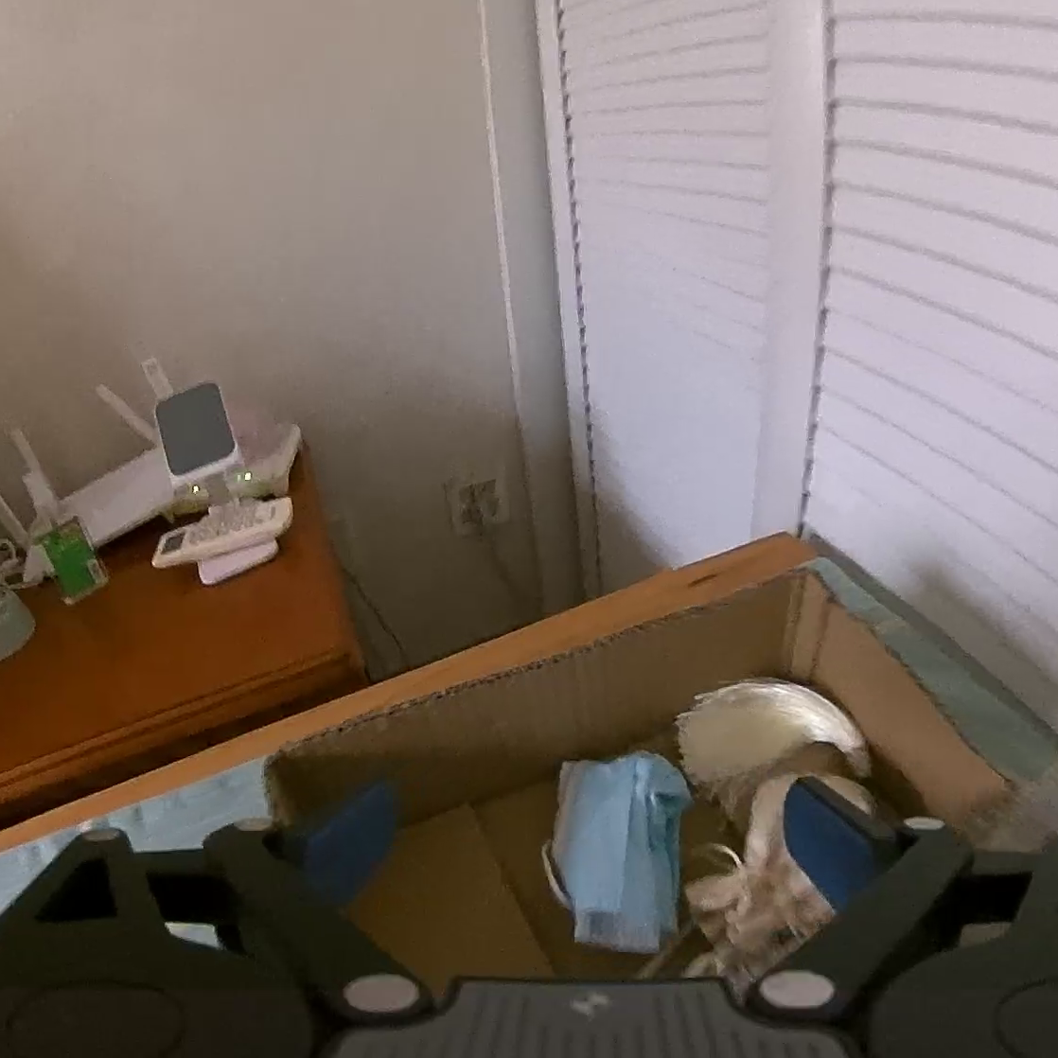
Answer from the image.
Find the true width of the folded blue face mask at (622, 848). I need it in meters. I'd estimate 0.046 meters.
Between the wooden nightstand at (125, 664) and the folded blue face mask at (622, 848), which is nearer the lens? the folded blue face mask
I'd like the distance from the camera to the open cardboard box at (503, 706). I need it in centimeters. Its depth is about 26.0 centimeters.
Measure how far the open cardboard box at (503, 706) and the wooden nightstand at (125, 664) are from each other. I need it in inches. Roughly 15.1 inches.
